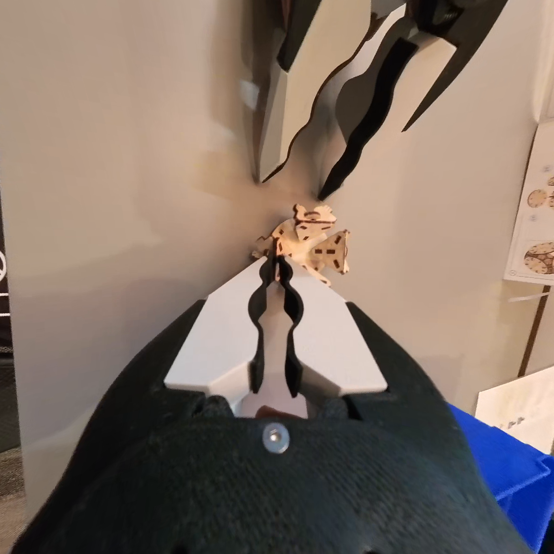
The surface at (309, 408) — depth? Answer in a sentence.
Answer:
The surface at (309, 408) appears at a camera distance of 4 inches.
Quick sanity check: the surface at (535, 120) more than 5 inches out from the camera? (yes/no)
Answer:
Yes
farther from camera: the surface at (157, 35) or the surface at (192, 388)? Answer in a sentence.
Answer:
Of the two, the surface at (157, 35) and the surface at (192, 388), the farther is the surface at (157, 35).
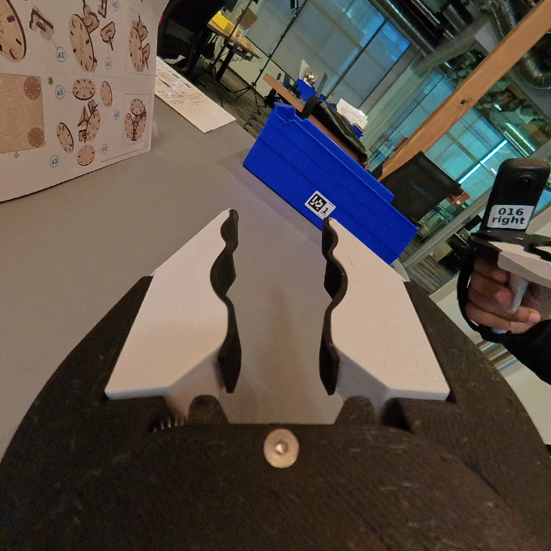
The surface at (276, 156) — depth? Answer in a sentence.
Answer:
The surface at (276, 156) appears at a camera distance of 17 inches.
Quick sanity check: the surface at (318, 171) more than 21 inches out from the camera? (yes/no)
Answer:
No
farther from camera: the surface at (499, 88) or the surface at (96, 6)? Answer in a sentence.
Answer:
Of the two, the surface at (499, 88) and the surface at (96, 6), the farther is the surface at (499, 88).
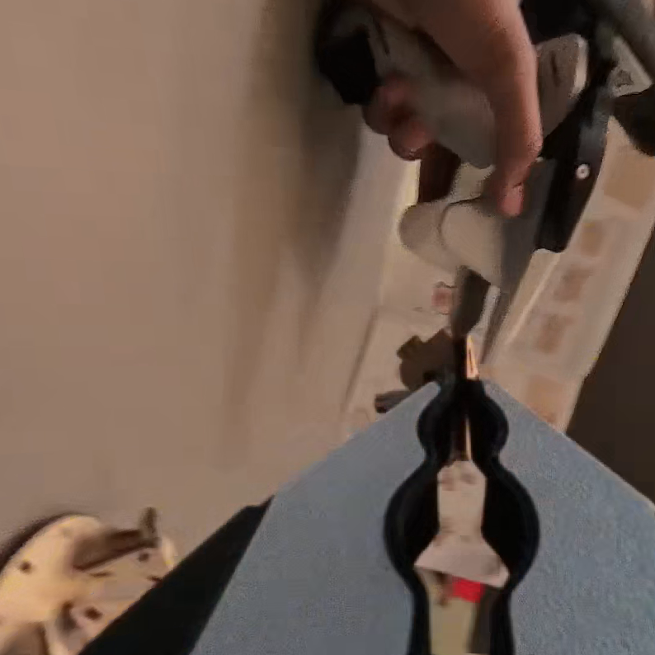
The surface at (244, 429) — depth? Answer in a sentence.
Answer:
The surface at (244, 429) appears at a camera distance of 13 inches.
Quick sanity check: the surface at (87, 532) more than 20 inches out from the camera? (yes/no)
Answer:
No
farther from camera: the surface at (214, 311) or the surface at (426, 501)? Answer in a sentence.
Answer:
Of the two, the surface at (214, 311) and the surface at (426, 501), the farther is the surface at (214, 311).
